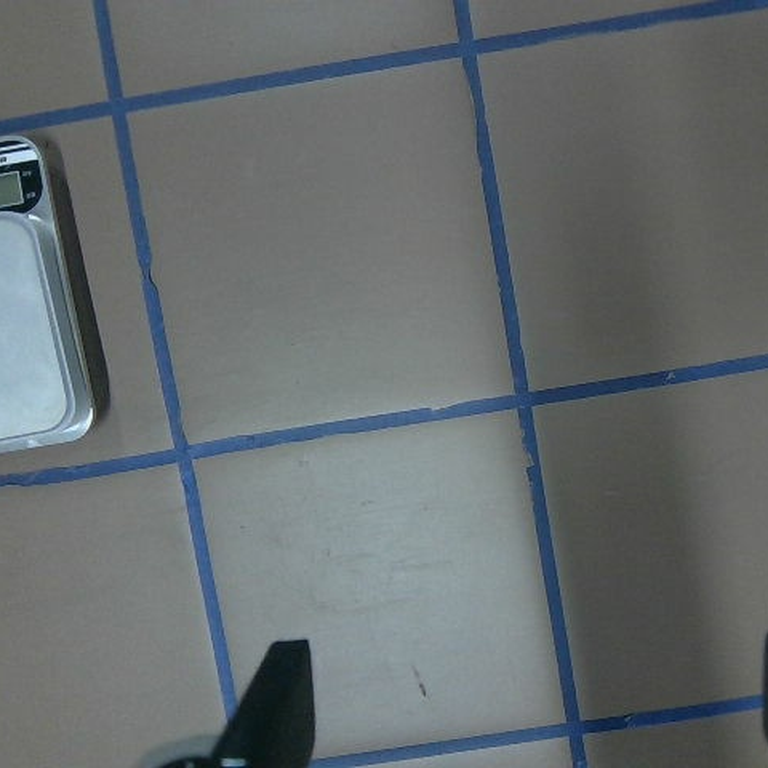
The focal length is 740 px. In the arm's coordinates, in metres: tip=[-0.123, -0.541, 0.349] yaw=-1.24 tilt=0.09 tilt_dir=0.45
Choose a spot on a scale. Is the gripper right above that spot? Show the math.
Scale: at (24, 380)
Spot straight below the gripper: (502, 455)
Offset right in the picture ≈ -0.311 m
Offset up in the picture ≈ 0.059 m
Picture right, in the arm's axes = (cos(yaw), sin(yaw)) = (cos(-1.24), sin(-1.24)) = (0.325, -0.946)
Picture up, in the arm's axes = (-sin(yaw), cos(yaw)) = (0.946, 0.325)
Move = offset right * picture right + offset up * picture up = -0.311 * (0.325, -0.946) + 0.059 * (0.946, 0.325) = (-0.045, 0.313) m
Goal = tip + move = (-0.123, -0.541) + (-0.045, 0.313) = (-0.168, -0.228) m
Length of the move = sqrt((-0.045)^2 + 0.313^2) = 0.316 m
Lined up (within 0.02 m)? 0.316 >= 0.02, so no
